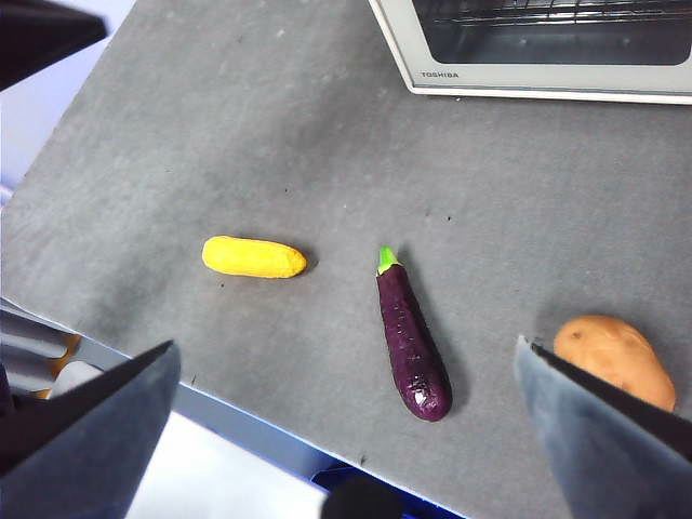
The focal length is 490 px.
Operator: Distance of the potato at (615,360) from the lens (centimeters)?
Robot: 34.0cm
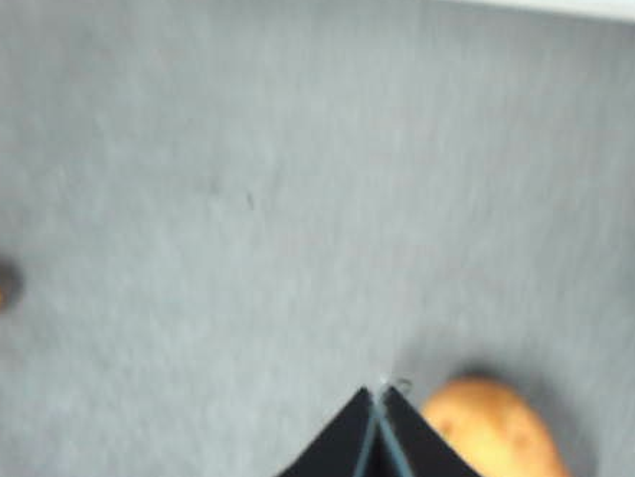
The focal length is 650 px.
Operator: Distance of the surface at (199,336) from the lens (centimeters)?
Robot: 38.8cm
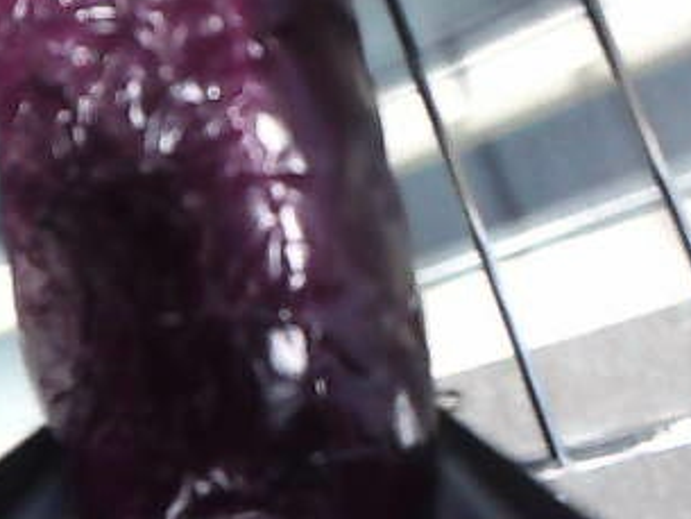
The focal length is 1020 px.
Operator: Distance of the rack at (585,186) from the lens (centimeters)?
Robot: 16.6cm
